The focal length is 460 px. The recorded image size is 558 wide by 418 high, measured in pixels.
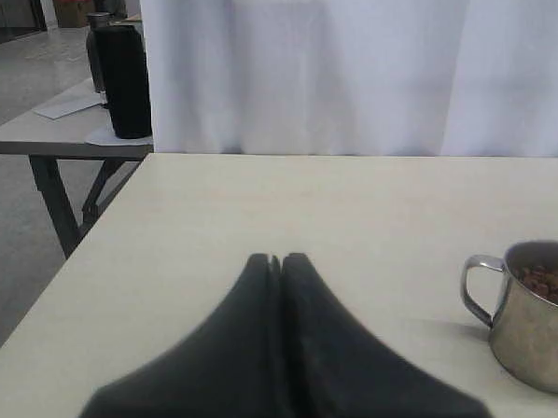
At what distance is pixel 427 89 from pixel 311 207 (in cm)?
23.6

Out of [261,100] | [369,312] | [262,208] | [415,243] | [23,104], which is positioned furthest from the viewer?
[23,104]

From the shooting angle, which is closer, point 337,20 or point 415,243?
point 415,243

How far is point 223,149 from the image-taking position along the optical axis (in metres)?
0.678

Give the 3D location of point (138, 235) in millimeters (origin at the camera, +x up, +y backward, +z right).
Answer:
(-29, -508, -153)

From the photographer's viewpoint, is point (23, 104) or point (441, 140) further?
point (23, 104)

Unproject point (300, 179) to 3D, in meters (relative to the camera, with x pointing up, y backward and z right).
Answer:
(0.040, -0.615, 0.030)

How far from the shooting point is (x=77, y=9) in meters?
3.513

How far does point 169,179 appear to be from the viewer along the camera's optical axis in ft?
2.040

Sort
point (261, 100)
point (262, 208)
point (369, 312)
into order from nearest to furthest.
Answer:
point (369, 312), point (262, 208), point (261, 100)

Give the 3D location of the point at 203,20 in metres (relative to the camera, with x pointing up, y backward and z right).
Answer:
(0.238, -0.573, -0.095)

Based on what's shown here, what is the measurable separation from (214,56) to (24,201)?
5.553 feet

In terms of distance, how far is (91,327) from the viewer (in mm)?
393

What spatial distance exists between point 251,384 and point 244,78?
0.591m

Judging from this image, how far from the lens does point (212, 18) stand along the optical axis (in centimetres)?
57.1

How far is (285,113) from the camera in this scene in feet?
2.103

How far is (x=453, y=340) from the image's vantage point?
37.5 centimetres

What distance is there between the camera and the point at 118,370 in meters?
0.354

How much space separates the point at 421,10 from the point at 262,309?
57.1 cm

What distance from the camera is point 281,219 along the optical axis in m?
0.531

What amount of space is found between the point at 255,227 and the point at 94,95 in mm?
563

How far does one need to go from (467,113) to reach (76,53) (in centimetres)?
314.5

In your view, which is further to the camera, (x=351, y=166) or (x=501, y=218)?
(x=351, y=166)
